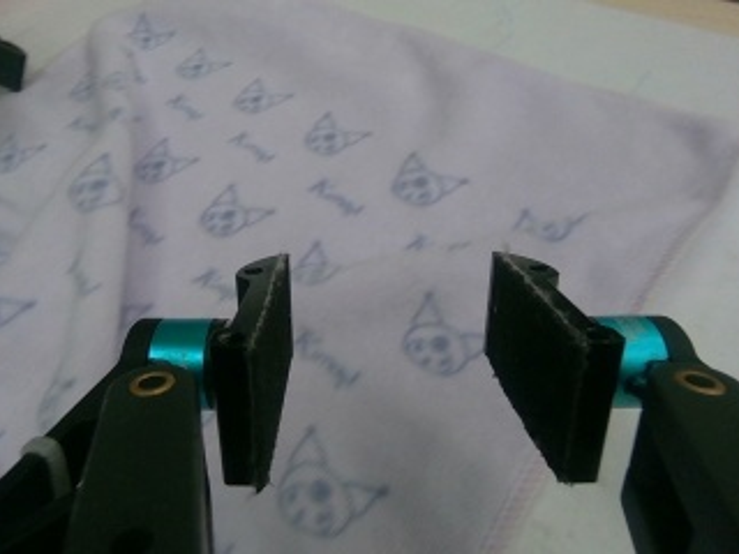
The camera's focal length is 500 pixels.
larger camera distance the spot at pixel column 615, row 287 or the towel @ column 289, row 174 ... The towel @ column 289, row 174.
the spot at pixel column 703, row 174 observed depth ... 20.3 cm.
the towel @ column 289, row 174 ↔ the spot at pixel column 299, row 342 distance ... 8.4 cm.
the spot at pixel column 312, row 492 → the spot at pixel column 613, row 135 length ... 18.7 cm.
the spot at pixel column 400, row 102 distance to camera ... 24.2 cm.
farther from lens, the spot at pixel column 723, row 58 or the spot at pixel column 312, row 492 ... The spot at pixel column 723, row 58.
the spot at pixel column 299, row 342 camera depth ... 16.9 cm.
